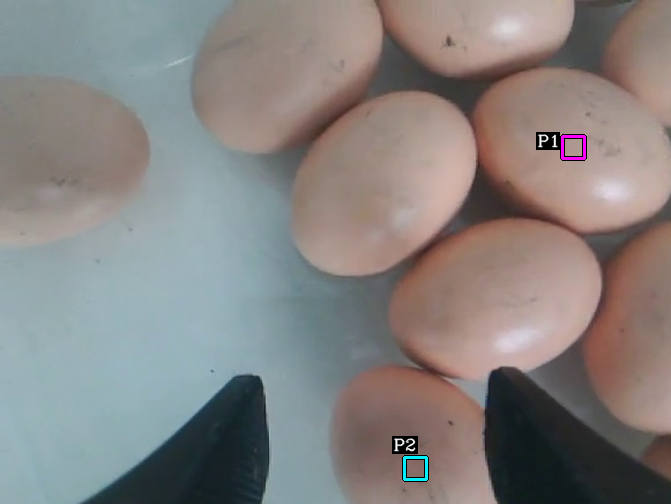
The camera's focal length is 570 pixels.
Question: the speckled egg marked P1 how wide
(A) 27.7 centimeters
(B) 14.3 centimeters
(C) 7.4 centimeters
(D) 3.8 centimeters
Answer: (D)

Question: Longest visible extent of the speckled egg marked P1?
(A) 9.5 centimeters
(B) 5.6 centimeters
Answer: (B)

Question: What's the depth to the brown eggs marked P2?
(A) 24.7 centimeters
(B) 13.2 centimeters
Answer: (B)

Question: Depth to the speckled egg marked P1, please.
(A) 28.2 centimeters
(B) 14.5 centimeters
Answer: (B)

